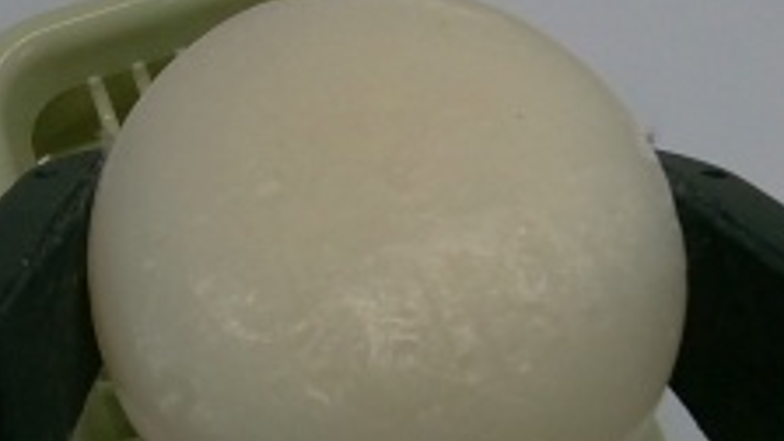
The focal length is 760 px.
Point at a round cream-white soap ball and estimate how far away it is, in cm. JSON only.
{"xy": [386, 243], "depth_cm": 7.0}
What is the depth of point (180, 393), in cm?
7.0
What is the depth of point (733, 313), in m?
0.078
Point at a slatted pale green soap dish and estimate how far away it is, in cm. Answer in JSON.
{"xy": [61, 75], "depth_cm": 14.1}
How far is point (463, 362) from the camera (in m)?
0.067
